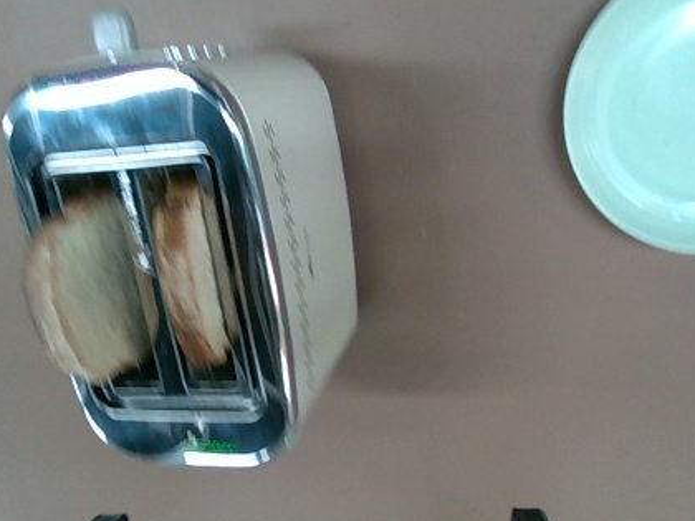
### Could you tell me how far apart the spot at pixel (374, 113) and the spot at pixel (609, 85) really are?
[A] 0.057 m
[B] 0.168 m
[C] 0.097 m
[B] 0.168 m

### How far is the spot at pixel (148, 181) away from the spot at pixel (43, 57)?
[A] 0.177 m
[B] 0.269 m
[B] 0.269 m

### Compute the depth of the spot at pixel (609, 85) in camera coordinates.
[A] 0.105 m
[B] 0.883 m
[C] 0.213 m
[D] 0.434 m
[D] 0.434 m

### Check if the spot at pixel (490, 220) is closer to camera than the spot at pixel (199, 301).
[A] Yes
[B] No
[B] No

### When you look at this photo, can you tell me which of the two, the spot at pixel (43, 57) or the spot at pixel (148, 181), is positioned farther away from the camera that took it?
[A] the spot at pixel (43, 57)
[B] the spot at pixel (148, 181)
[A] the spot at pixel (43, 57)

### distance camera the spot at pixel (290, 27)
[A] 0.486 m
[B] 0.298 m
[A] 0.486 m

### Tell me how far into the scene the spot at pixel (374, 113) sits, measured from the camera.
[A] 0.491 m
[B] 0.121 m
[C] 0.987 m
[D] 0.244 m
[A] 0.491 m

